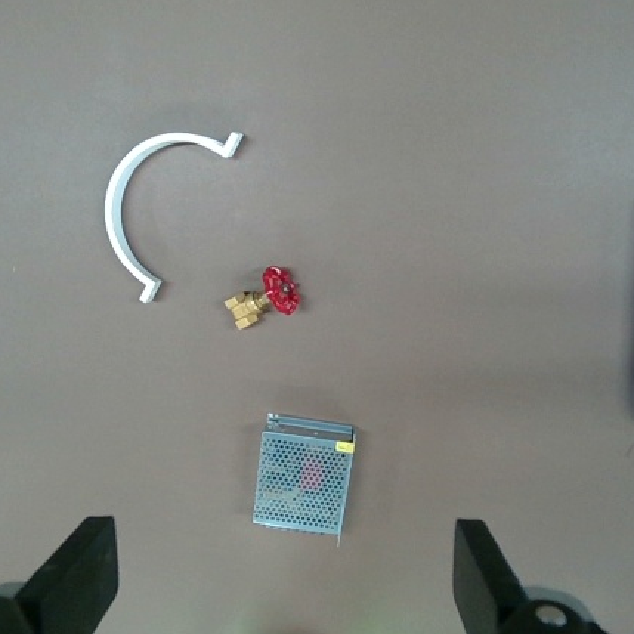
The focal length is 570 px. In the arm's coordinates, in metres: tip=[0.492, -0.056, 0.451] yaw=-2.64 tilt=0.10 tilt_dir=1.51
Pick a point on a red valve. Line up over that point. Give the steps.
Red valve: at (278, 280)
Where the gripper would land: (333, 319)
Offset right in the picture: about -0.053 m
Offset up in the picture: about 0.046 m
Picture right, in the arm's axes = (cos(yaw), sin(yaw)) = (cos(-2.64), sin(-2.64)) = (-0.877, -0.481)
Picture up, in the arm's axes = (-sin(yaw), cos(yaw)) = (0.481, -0.877)
Move = offset right * picture right + offset up * picture up = -0.053 * (-0.877, -0.481) + 0.046 * (0.481, -0.877) = (0.069, -0.015) m
New position = tip + move = (0.492, -0.056) + (0.069, -0.015) = (0.561, -0.071) m
Length of the move = sqrt(0.069^2 + (-0.015)^2) = 0.071 m
Lined up to begin with (within 0.02 m)? 0.071 >= 0.02, so no
